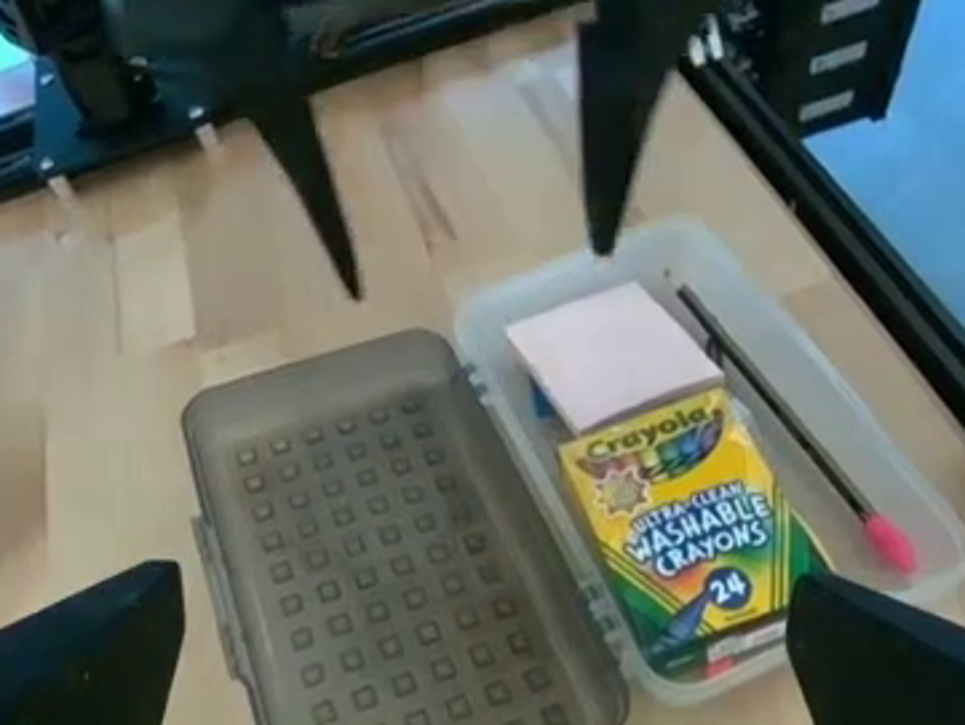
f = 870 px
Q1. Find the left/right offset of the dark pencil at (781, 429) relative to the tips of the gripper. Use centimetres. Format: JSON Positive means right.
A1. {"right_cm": 15.9}

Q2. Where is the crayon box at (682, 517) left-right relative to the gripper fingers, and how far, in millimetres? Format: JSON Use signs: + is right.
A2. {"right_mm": 92}

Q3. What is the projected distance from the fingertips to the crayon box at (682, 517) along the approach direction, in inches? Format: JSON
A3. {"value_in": 7.9}

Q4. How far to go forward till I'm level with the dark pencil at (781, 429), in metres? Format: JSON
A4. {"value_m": 0.279}

